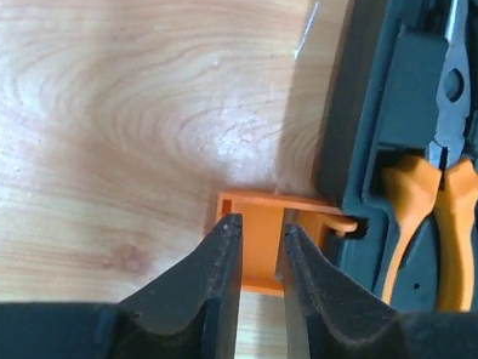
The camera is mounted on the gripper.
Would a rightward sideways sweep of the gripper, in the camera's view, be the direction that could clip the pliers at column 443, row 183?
Yes
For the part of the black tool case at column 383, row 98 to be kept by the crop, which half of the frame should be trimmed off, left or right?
Left
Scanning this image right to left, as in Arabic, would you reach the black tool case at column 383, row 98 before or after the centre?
Before
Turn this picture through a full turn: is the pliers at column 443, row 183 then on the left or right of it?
Right
